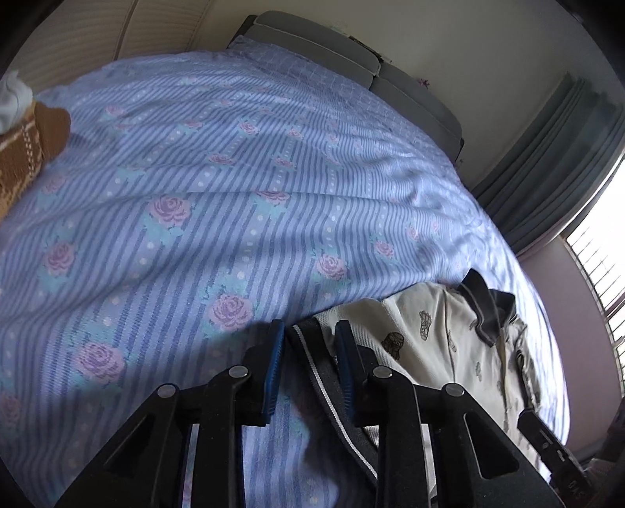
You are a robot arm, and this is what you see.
<question>what is distance of the shirt near x=414, y=325 to the camera
No need to be exact.</question>
<answer>16 centimetres</answer>
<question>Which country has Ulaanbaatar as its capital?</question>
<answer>Mongolia</answer>
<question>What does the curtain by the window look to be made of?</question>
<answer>Fabric</answer>
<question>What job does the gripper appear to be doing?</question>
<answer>It seems to be handling or folding a piece of clothing on a bed.</answer>
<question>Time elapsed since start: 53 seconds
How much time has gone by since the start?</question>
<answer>53 seconds have gone by since the start.</answer>
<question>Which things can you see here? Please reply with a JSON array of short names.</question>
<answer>["bed", "floral striped bedspread", "cream shirt with dark trim", "grey headboard", "curtain", "window with bars", "black gripper jaws", "brown patterned item"]</answer>
